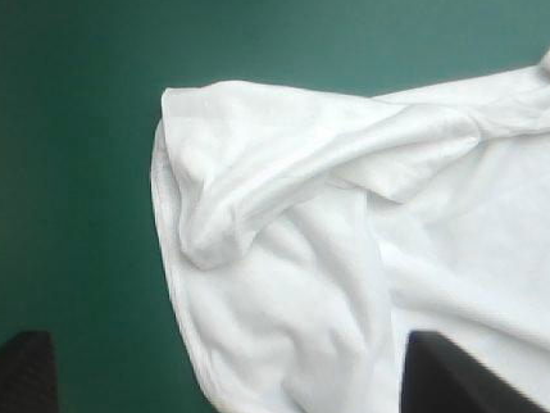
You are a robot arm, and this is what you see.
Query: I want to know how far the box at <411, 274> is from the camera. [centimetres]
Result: not in view
Query: Would you say the surface at <330, 3> or the surface at <441, 350> is farther from the camera?
Result: surface at <330, 3>
Query: Does this frame include the T-shirt? Yes or no?
Result: yes
